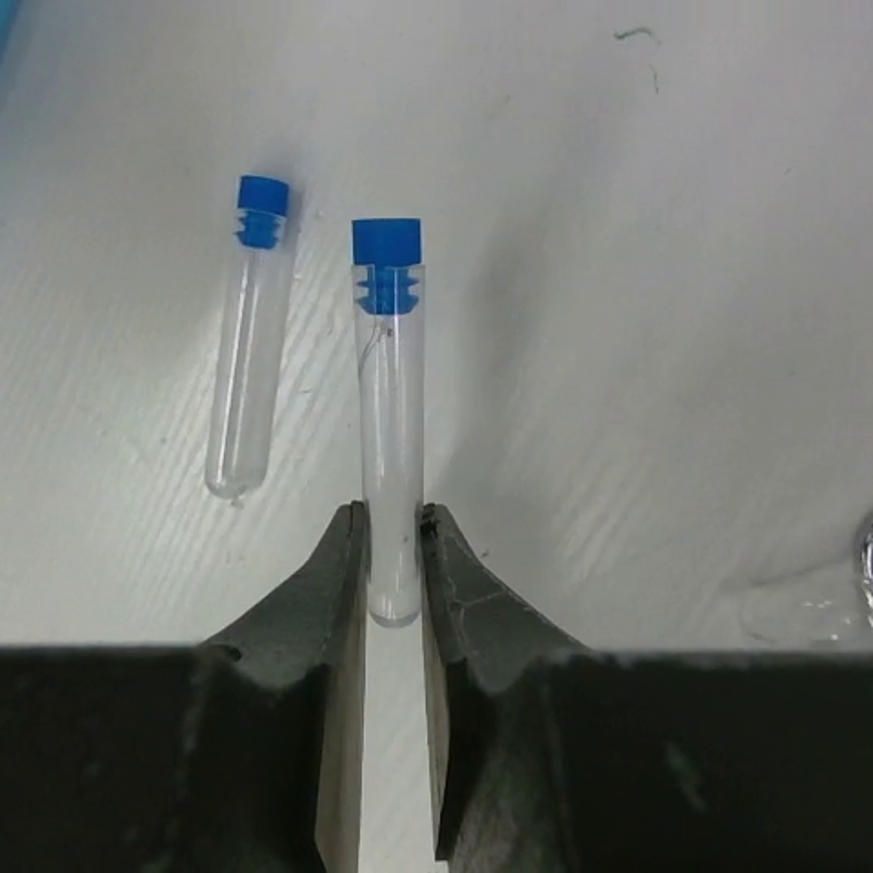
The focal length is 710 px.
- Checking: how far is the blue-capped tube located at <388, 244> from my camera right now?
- 12.6 centimeters from the camera.
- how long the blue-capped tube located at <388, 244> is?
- About 8.4 centimeters, I think.
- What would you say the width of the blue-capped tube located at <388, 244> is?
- Approximately 1.3 centimeters.
